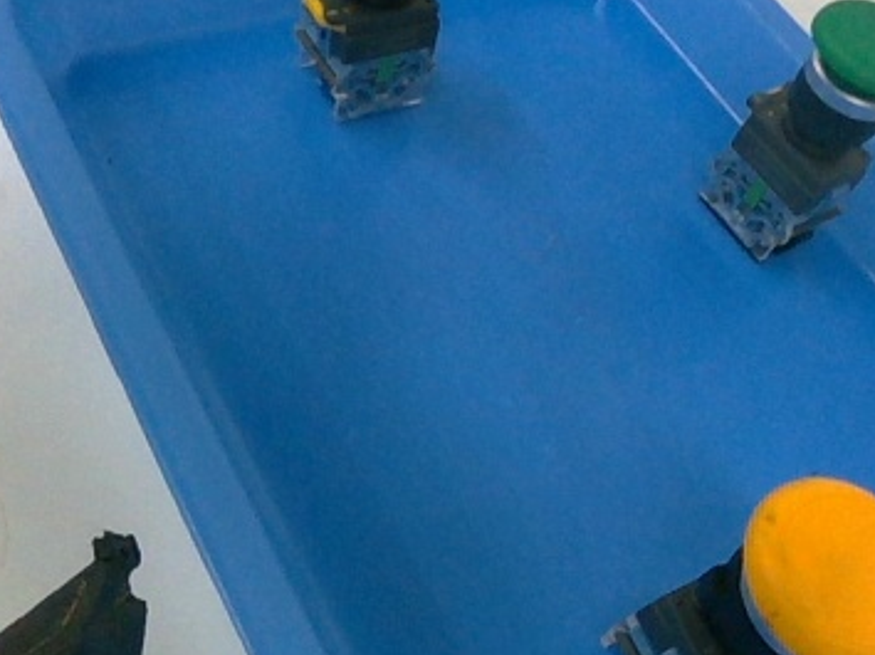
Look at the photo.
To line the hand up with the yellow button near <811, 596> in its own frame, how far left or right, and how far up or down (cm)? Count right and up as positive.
[5.2, -5.0]
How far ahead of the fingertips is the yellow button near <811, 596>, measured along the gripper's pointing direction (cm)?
5.2
